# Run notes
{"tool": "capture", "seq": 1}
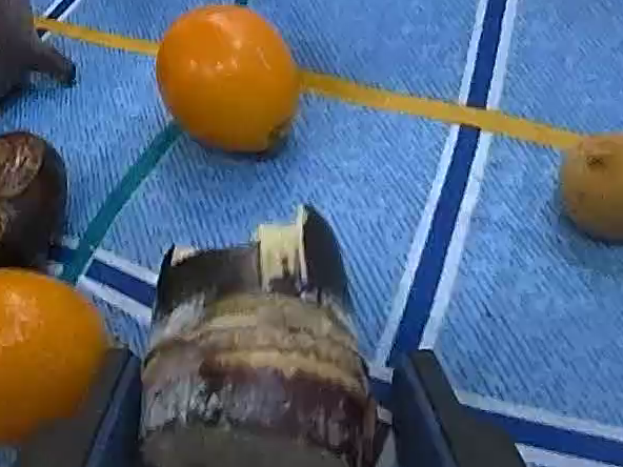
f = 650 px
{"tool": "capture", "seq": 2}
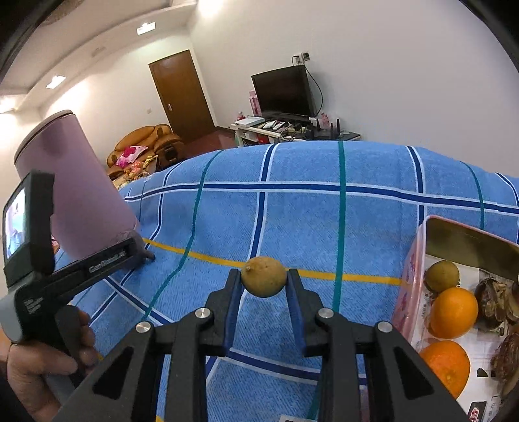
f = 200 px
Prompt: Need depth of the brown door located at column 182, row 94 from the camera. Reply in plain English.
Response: Looking through the camera, the brown door located at column 182, row 94 is about 3265 millimetres away.

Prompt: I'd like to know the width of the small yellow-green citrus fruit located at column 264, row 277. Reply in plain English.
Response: From the image, the width of the small yellow-green citrus fruit located at column 264, row 277 is estimated at 26 millimetres.

